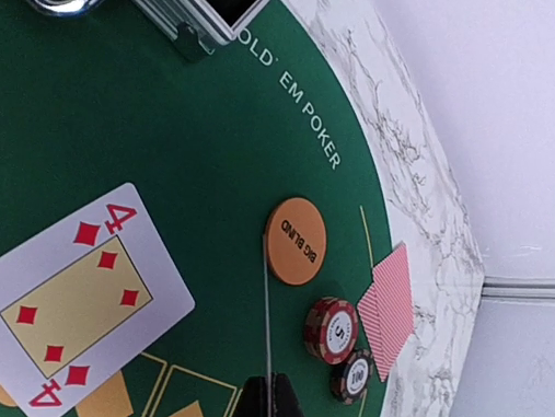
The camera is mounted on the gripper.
checking depth order, the spot at column 399, row 11 or the spot at column 544, row 294 nearer the camera? The spot at column 399, row 11.
Report the depth value at the spot at column 480, row 166. I need it in inches. 17.0 inches.
Range to the spot at column 316, row 267 in inches? 8.7 inches.
Using depth, how far is the spot at column 480, row 166 from the spot at column 316, row 267 in inches? 12.9 inches.
am i right that the spot at column 125, row 276 is further from camera than the spot at column 400, row 219 No.
Quick one: depth of the spot at column 533, row 323 in inches? 20.4 inches.
Please give distance of the spot at column 533, row 323 from the spot at column 544, row 294. I need it in inches. 2.0 inches.
